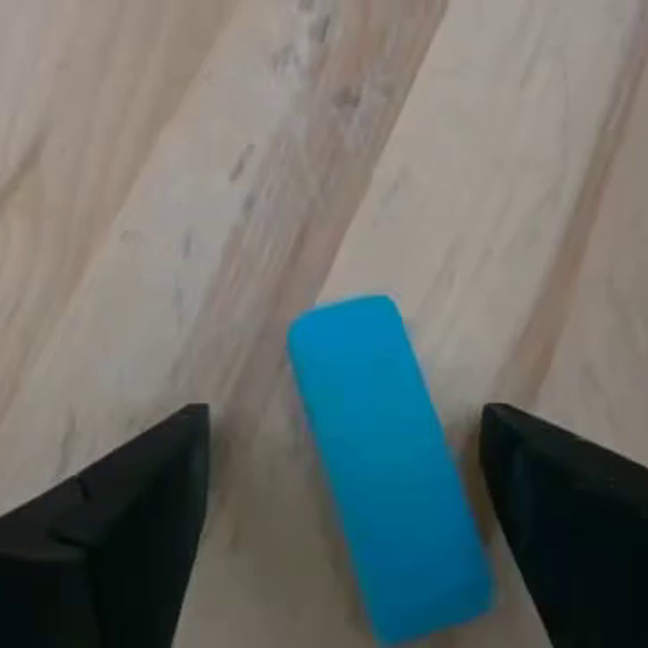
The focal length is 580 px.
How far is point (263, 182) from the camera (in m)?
0.122
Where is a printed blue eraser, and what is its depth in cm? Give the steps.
Position in the image: (377, 425)
Opposite edges: (329, 484), (446, 448)
Size in the image = sqrt((446 - 329)**2 + (484 - 448)**2) = 122 px
Real size ~ 2.0 cm
Depth = focal length * real size / size in the image = 580 * 2.0 / 122 = 9.5 cm
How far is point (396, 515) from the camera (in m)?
0.094
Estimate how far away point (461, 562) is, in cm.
9.3
